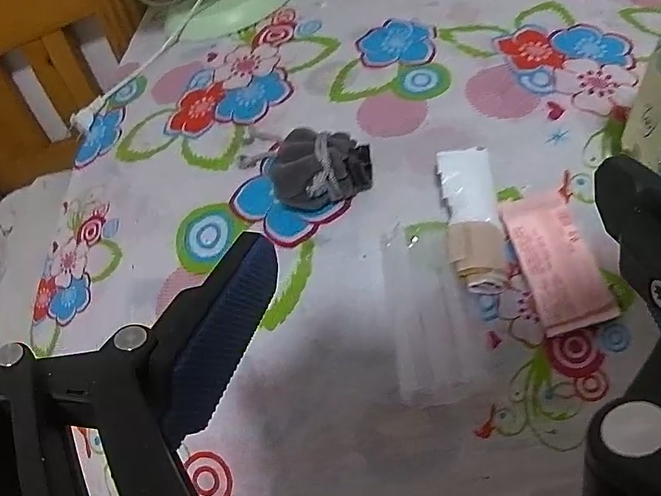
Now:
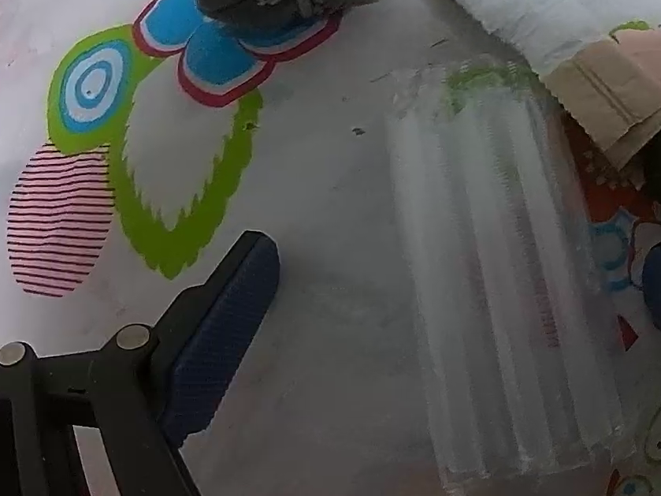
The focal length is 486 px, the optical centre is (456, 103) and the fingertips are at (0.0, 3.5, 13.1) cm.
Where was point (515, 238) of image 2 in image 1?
[439, 300]
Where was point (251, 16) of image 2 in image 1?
[304, 201]
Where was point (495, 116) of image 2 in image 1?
[432, 245]
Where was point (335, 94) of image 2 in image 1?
[351, 239]
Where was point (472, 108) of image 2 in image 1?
[421, 242]
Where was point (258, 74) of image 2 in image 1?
[310, 231]
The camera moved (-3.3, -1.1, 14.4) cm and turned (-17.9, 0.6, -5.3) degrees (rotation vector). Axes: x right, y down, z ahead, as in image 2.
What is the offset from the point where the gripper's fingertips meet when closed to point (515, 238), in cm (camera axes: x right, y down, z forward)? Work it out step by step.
Match in image 1: (439, 300)
Lens distortion: too large to triangulate
Depth: about 11.9 cm
Right of the camera = (x - centre x) * depth / focal length = (515 - 456) * 11.9 / 486 = 1.4 cm
Down from the camera = (y - centre y) * depth / focal length = (238 - 103) * 11.9 / 486 = 3.3 cm
From the fingertips = (right, down, depth) - fingertips = (1.4, 3.3, 11.9) - (0.0, 3.5, 13.1) = (1.4, -0.2, -1.2) cm
Between the fingers? yes
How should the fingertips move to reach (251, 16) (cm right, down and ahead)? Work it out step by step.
Match in image 1: (304, 201)
Lens distortion: large, but it has little effect on this depth
Corrected for the turn = (304, 201) rotated by (17.9, -0.6, 5.3) degrees = (298, 33)
Disparity in x = 298 - 251 = 47 px
Pixels from centre = 298 - 456 = -158 px
Depth = (focal length * move right - pixels from centre * move ahead) / disparity = (486 * (-3.3) - (-158) * 14.4) / 47 = (-1603.8 - (-2275.2)) / 47 = 671.4 / 47 = 14.3 cm
Right of the camera: about -6.5 cm
Down from the camera: about -2.8 cm
From the fingertips = (right, down, depth) - fingertips = (-6.5, -2.8, 14.3) - (0.0, 3.5, 13.1) = (-6.5, -6.3, 1.2) cm
Between the fingers? no
